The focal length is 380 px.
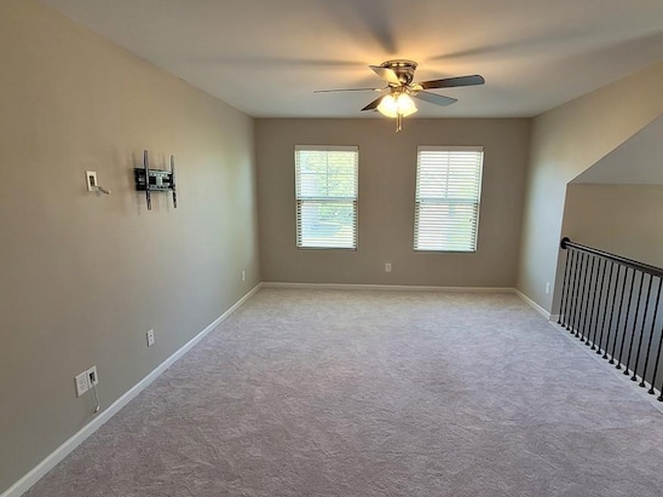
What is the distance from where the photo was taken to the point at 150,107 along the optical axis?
2.91m

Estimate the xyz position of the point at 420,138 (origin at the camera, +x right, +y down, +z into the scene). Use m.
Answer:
(1.19, -1.45, 5.02)

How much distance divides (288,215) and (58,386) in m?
3.63

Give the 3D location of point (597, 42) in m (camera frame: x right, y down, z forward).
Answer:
(1.61, -1.24, 2.26)

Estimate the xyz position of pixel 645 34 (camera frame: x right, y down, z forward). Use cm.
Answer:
(180, -123, 213)

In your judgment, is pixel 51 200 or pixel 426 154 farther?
pixel 426 154

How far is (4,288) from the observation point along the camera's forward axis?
1.80 m

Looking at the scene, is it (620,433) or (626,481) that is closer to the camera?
(626,481)

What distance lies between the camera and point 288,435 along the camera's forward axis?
88.4 inches

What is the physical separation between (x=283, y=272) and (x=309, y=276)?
38 cm

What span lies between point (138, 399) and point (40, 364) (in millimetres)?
845

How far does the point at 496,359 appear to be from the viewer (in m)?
3.21

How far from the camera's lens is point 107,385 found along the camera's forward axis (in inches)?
97.2

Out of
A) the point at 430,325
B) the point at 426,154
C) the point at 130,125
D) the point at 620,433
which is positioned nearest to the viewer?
the point at 620,433

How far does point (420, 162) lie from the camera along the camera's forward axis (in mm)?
5096

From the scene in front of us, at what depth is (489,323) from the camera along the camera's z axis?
4.06 metres

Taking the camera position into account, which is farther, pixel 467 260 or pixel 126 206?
pixel 467 260

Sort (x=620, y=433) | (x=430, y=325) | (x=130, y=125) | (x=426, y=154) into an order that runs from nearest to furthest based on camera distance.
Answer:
(x=620, y=433) < (x=130, y=125) < (x=430, y=325) < (x=426, y=154)

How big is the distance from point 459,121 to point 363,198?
1595 mm

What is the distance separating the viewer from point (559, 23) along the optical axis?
1991 millimetres

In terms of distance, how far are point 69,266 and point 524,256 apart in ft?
16.0

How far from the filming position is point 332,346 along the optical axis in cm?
353

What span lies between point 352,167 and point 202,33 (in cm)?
312
